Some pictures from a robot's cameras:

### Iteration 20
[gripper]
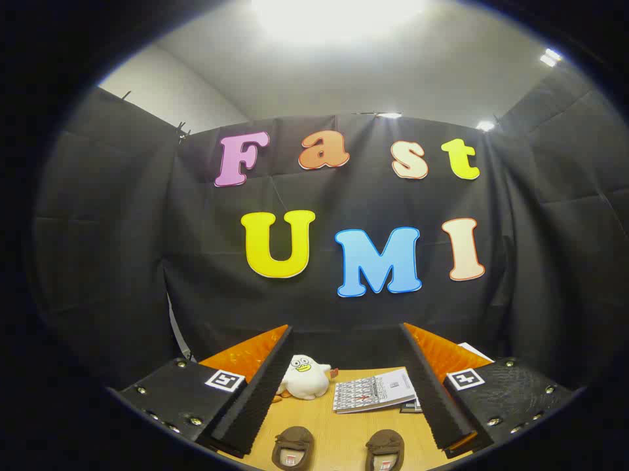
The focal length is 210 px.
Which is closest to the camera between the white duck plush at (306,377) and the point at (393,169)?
It's the white duck plush at (306,377).
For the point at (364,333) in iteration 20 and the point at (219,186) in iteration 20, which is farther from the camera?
The point at (219,186) in iteration 20 is further away.

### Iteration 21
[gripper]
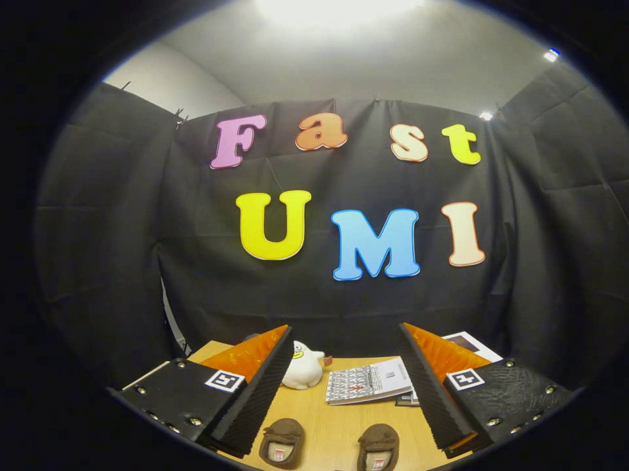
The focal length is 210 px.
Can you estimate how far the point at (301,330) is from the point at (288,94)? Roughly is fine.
Looks like 2046 mm.

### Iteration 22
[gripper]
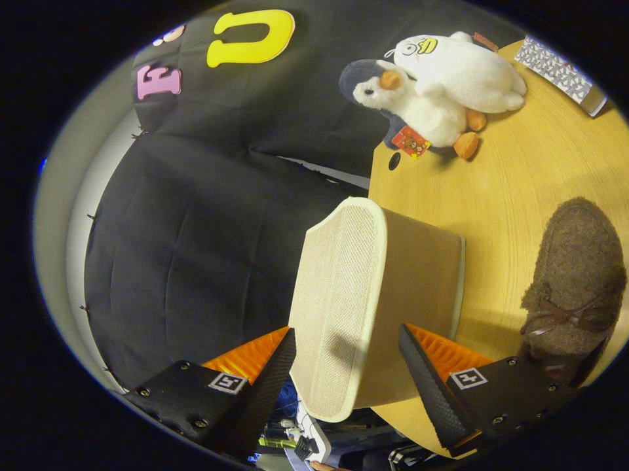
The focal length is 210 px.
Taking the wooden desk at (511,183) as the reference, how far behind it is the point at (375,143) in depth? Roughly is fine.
522 mm more distance.
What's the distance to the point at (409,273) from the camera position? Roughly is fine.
I'd say 164 mm.

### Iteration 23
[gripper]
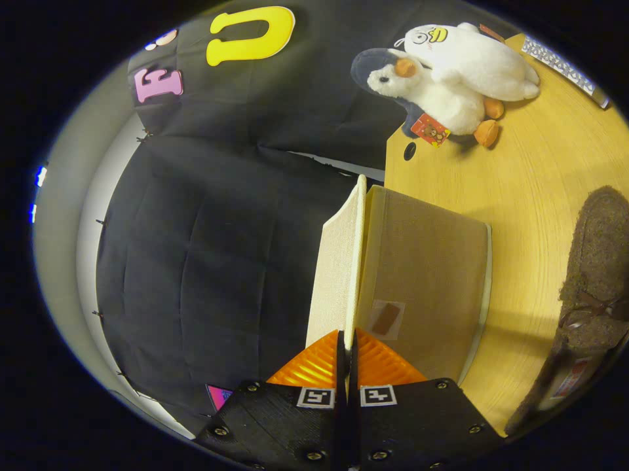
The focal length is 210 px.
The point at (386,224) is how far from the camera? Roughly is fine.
Somewhere near 160 mm.
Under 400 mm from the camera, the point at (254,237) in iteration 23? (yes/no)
no
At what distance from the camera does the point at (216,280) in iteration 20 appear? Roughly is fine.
It's roughly 896 mm from the lens.
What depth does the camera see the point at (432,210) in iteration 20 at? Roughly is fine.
It's roughly 774 mm from the lens.
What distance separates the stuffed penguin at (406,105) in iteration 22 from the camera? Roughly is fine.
Its depth is about 218 mm.
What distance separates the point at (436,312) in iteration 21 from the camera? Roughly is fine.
Close to 703 mm.
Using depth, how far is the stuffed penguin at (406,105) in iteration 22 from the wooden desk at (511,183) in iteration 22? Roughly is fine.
Just about 178 mm.
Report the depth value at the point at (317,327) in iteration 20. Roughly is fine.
That's 790 mm.
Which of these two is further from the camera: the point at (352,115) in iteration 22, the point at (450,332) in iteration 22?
The point at (352,115) in iteration 22, I'd say.
